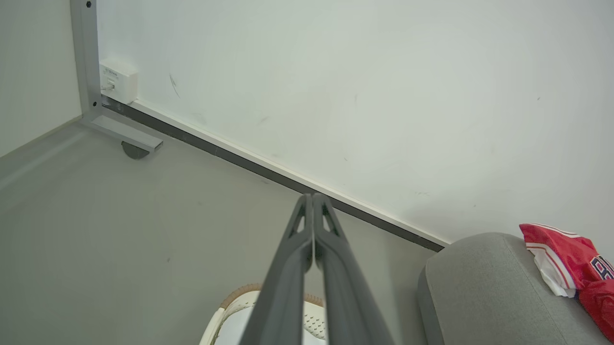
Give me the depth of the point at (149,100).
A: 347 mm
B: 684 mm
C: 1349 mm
B
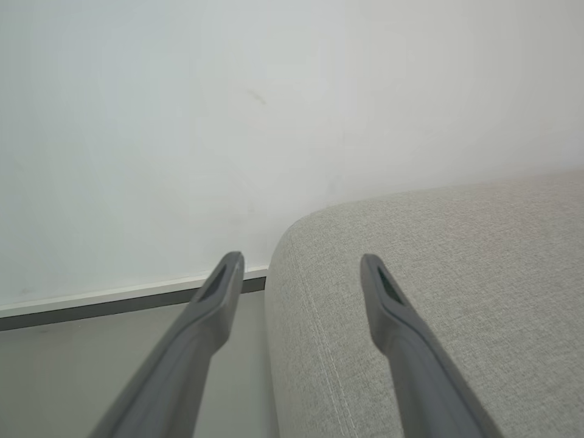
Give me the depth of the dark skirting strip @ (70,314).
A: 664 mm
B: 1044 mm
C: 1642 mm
A
